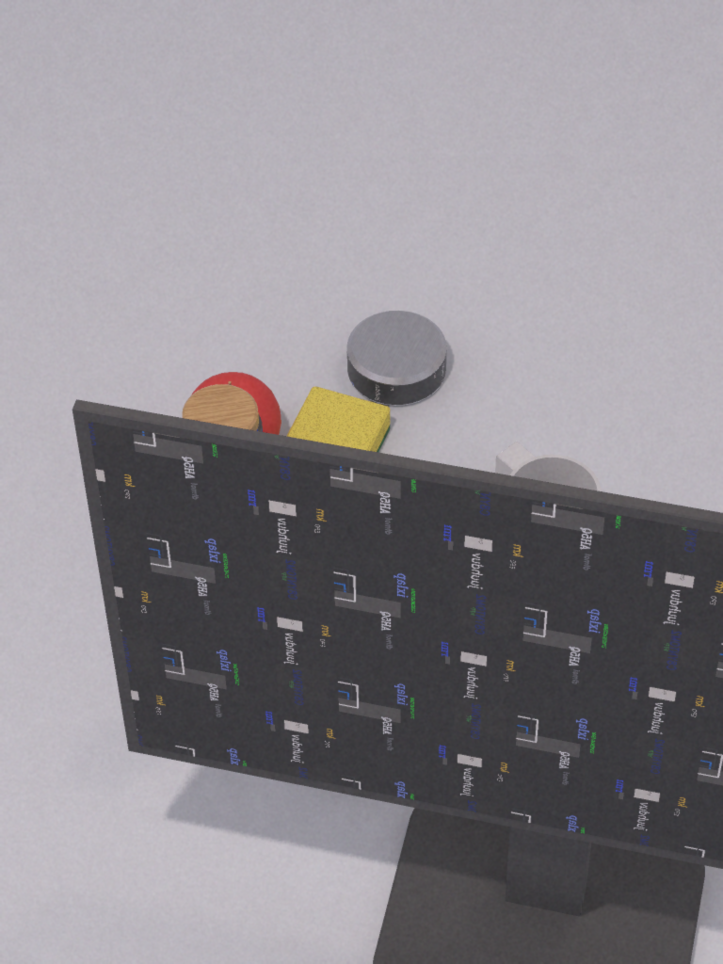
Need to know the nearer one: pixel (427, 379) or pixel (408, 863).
It's pixel (408, 863).
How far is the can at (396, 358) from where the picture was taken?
203 cm.
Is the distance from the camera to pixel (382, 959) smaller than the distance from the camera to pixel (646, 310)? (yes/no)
yes
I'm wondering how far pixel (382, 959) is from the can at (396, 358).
About 55 cm.
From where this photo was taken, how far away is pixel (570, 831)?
About 162 cm.
